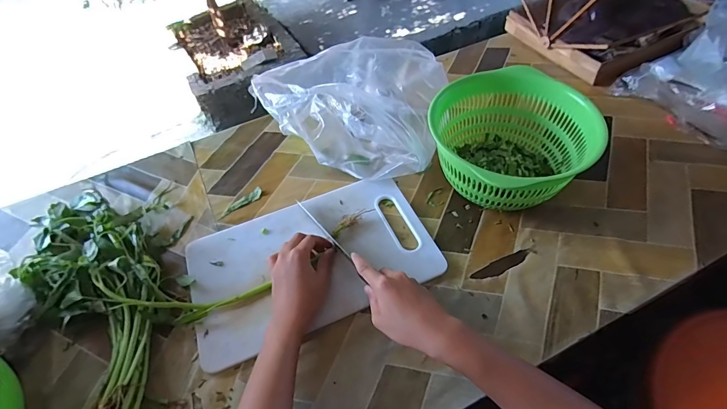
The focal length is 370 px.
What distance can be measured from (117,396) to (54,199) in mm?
419

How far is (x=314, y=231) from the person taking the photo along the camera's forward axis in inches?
21.88

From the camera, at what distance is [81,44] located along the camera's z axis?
203.6 cm

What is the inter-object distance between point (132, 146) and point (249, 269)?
6.879 ft

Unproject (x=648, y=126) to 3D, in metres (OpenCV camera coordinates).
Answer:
(0.500, -0.137, 0.657)

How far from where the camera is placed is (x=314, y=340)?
462 mm

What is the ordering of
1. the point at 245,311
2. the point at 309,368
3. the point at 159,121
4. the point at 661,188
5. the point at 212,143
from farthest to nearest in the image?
1. the point at 159,121
2. the point at 212,143
3. the point at 661,188
4. the point at 245,311
5. the point at 309,368

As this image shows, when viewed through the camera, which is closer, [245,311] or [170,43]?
[245,311]

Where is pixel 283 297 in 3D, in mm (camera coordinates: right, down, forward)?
(-93, 108, 437)

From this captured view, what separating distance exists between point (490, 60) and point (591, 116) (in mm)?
345

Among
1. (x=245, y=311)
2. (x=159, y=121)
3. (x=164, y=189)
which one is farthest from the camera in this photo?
(x=159, y=121)

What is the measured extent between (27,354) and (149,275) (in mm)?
159

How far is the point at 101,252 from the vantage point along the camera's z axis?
496 millimetres

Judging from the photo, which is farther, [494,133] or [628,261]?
[494,133]

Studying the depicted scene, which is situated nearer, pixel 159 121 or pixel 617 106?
pixel 617 106

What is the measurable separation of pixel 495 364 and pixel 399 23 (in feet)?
8.944

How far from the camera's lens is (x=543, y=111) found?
1.889 feet

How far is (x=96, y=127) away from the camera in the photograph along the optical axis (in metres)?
2.286

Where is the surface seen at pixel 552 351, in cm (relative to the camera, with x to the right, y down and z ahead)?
(21.9, 17.0, 43.5)

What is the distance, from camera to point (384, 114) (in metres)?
0.554

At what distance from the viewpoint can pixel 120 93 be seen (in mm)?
2239

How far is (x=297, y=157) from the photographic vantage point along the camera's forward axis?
655mm

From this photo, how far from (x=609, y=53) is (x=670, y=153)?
0.728 feet
